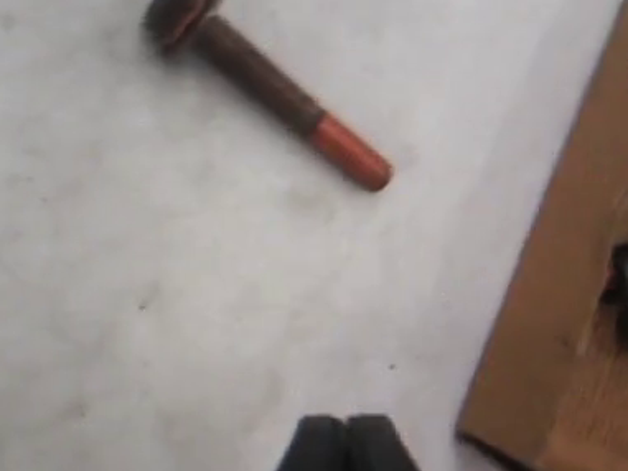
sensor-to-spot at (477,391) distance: 9 in
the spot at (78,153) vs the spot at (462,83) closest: The spot at (78,153)
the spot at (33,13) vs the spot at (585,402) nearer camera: The spot at (33,13)
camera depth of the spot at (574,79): 10 in
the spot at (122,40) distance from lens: 7 in
